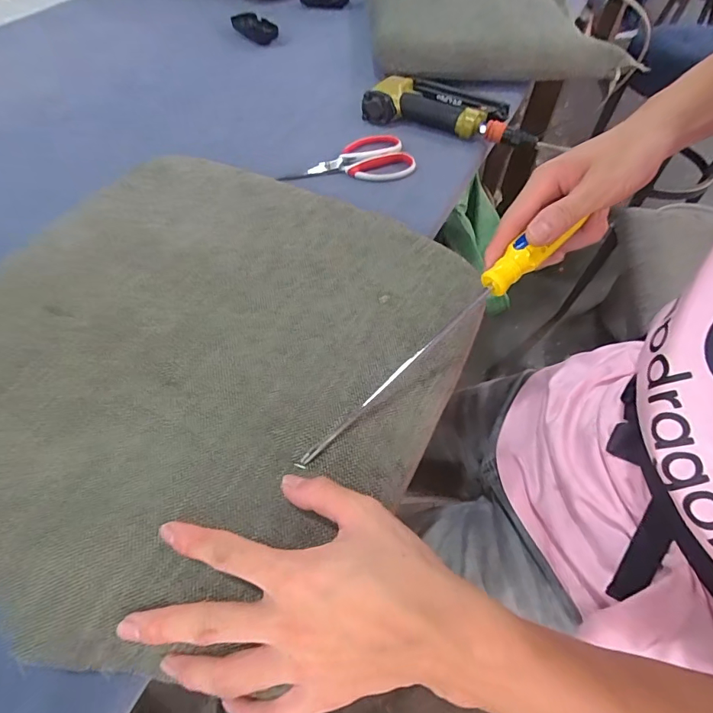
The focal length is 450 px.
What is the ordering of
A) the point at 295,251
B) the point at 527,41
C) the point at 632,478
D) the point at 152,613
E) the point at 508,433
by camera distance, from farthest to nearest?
1. the point at 527,41
2. the point at 508,433
3. the point at 295,251
4. the point at 632,478
5. the point at 152,613

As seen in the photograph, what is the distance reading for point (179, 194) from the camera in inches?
19.05

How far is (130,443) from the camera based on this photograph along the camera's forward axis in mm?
321

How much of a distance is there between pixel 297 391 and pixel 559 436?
0.251 meters

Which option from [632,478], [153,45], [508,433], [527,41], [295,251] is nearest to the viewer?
[632,478]

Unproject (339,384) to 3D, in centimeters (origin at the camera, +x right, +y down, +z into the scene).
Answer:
(-1.4, 2.2, 35.8)

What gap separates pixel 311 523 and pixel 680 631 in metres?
0.280

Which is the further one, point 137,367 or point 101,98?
point 101,98

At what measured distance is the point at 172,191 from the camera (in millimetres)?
486

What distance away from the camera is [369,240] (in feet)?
1.464

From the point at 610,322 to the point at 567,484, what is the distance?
3.266ft

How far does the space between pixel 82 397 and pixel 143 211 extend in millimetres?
224

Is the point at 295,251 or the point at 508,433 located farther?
the point at 508,433

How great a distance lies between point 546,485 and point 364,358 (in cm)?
21.5

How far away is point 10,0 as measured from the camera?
1.502 meters

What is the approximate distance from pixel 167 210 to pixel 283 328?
0.207 m

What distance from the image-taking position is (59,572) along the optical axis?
0.272 metres

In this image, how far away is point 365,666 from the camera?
23.6 centimetres

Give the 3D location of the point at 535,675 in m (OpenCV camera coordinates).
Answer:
(0.089, 0.158, 0.221)

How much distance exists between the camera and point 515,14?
0.835m

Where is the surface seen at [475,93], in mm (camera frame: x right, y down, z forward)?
(202, -444, 755)

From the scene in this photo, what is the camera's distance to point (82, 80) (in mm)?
749

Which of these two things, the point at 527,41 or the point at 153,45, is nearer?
the point at 527,41
